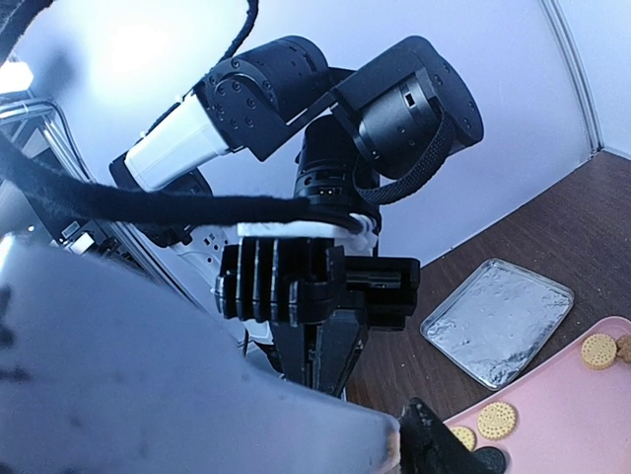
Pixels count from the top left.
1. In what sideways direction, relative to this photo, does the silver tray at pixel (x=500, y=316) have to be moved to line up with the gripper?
left
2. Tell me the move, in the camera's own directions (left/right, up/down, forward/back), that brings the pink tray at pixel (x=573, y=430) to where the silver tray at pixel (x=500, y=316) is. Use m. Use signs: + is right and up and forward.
[-0.008, +0.090, +0.189]
